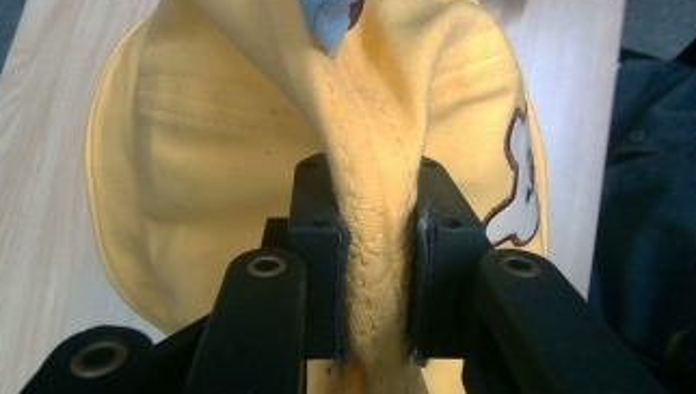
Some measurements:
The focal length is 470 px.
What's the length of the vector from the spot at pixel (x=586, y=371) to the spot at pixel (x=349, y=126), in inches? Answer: 2 inches
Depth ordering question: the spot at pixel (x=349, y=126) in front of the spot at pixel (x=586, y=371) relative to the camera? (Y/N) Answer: N
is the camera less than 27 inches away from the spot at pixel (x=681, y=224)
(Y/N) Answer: Y
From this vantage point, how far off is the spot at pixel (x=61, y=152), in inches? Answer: 17 inches
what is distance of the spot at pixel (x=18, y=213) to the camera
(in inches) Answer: 17 inches
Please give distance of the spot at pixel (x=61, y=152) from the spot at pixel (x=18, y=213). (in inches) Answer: 3 inches
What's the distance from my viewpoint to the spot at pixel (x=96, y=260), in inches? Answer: 17 inches
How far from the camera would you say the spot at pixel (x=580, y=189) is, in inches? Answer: 18 inches
